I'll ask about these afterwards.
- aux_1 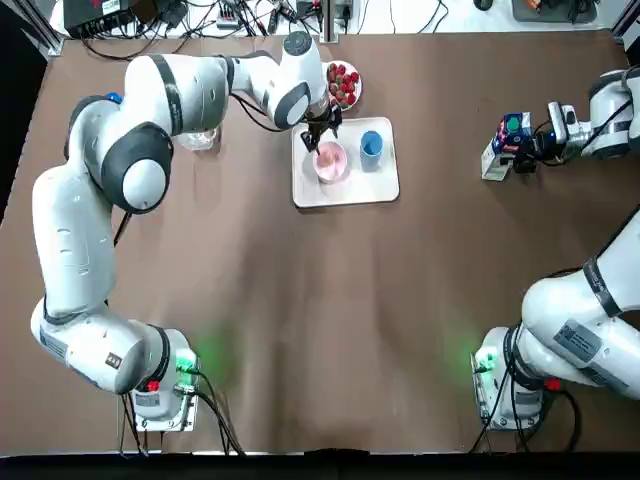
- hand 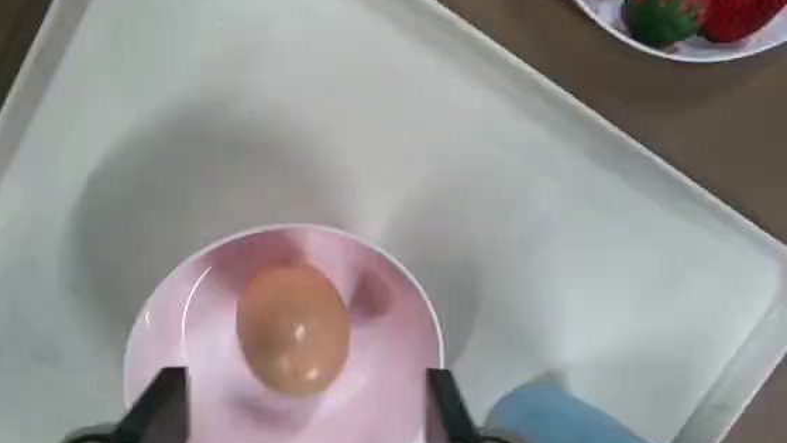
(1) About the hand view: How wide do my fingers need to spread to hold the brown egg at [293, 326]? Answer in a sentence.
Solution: It measures about 1.7 in.
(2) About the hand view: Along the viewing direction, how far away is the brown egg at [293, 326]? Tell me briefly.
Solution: 7.8 in or so.
